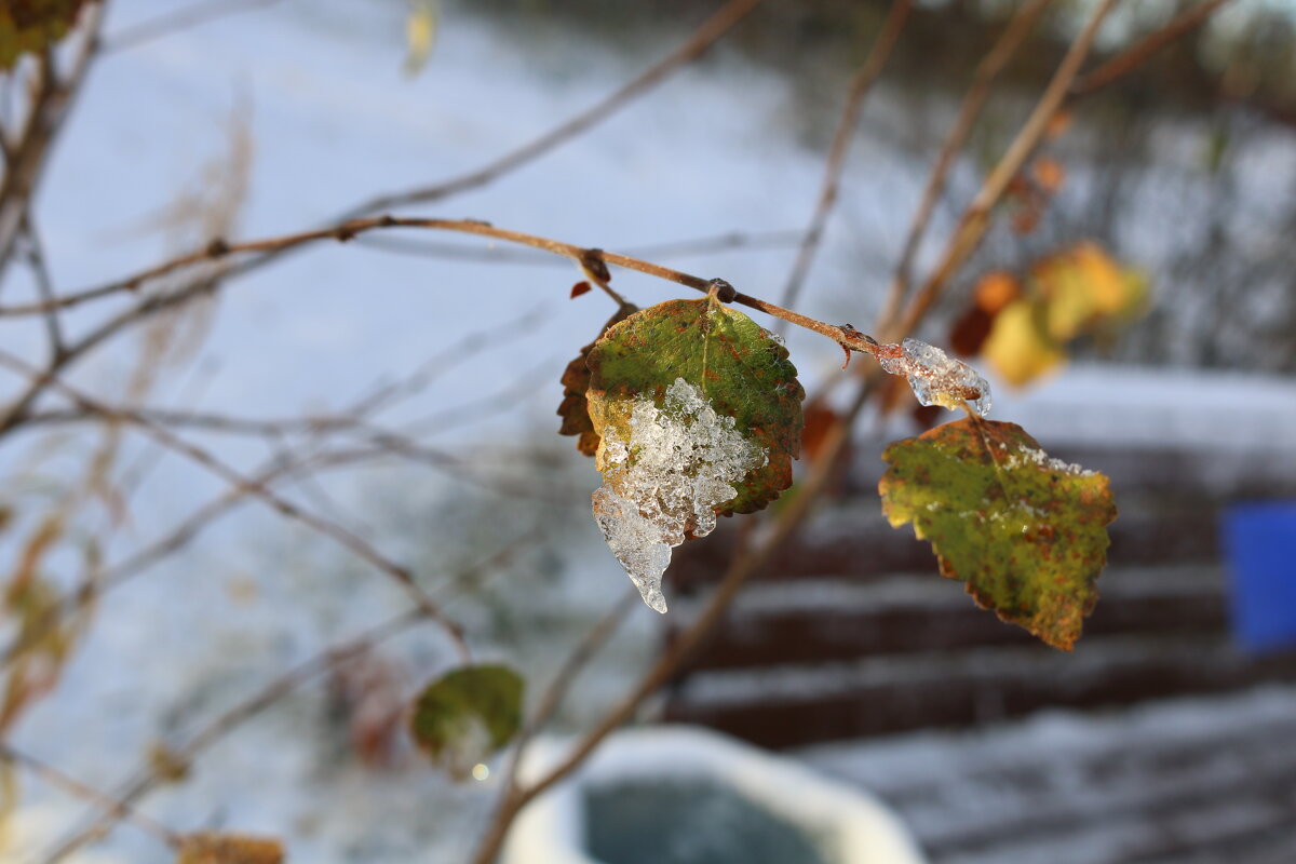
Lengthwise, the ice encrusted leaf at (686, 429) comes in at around 34mm.
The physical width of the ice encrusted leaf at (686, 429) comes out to 24mm.
